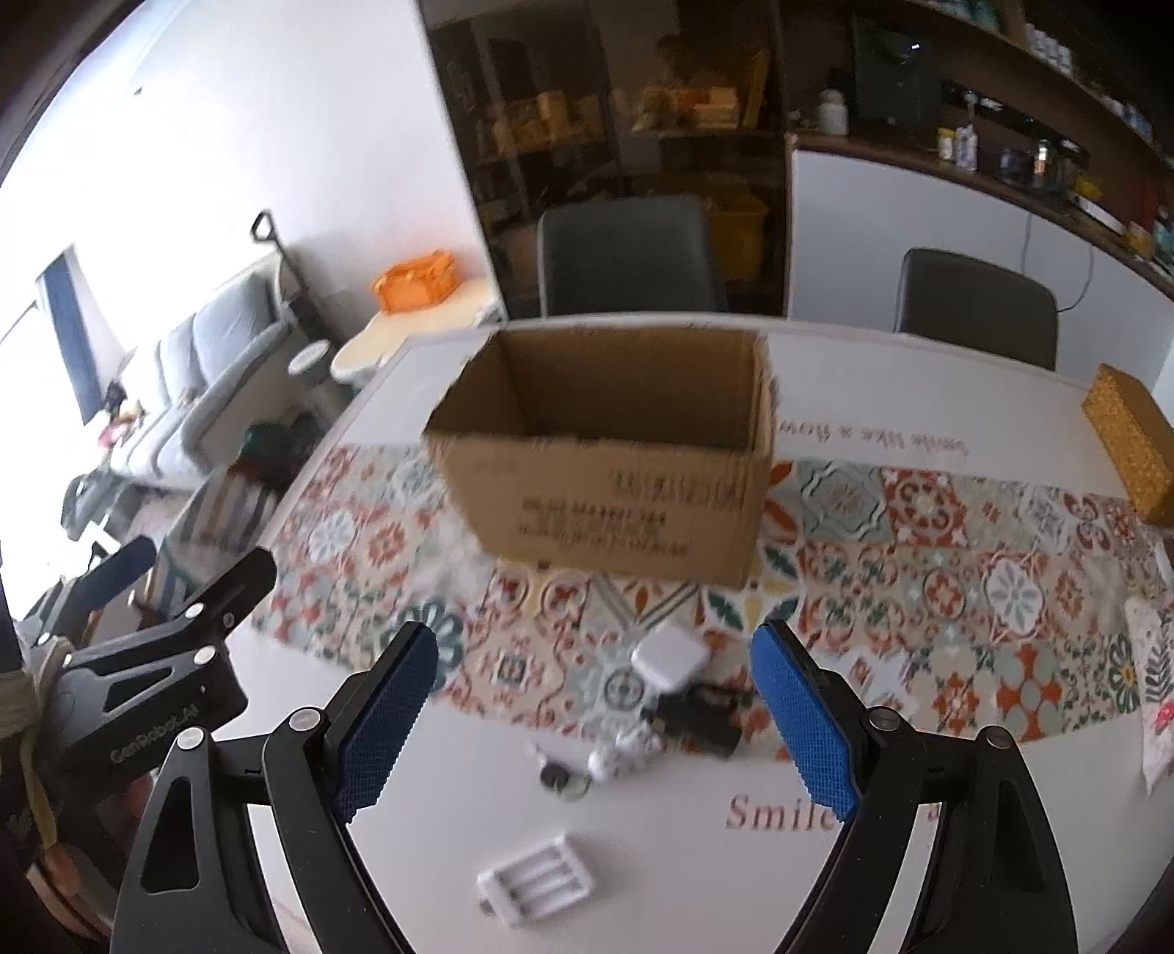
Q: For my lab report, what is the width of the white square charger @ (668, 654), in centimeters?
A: 4.9 centimeters
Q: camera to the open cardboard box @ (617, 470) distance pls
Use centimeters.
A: 26.9 centimeters
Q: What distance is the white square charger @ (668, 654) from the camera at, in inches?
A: 11.8 inches
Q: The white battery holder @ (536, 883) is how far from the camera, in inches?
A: 9.0 inches
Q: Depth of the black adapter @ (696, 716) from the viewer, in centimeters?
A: 27.1 centimeters
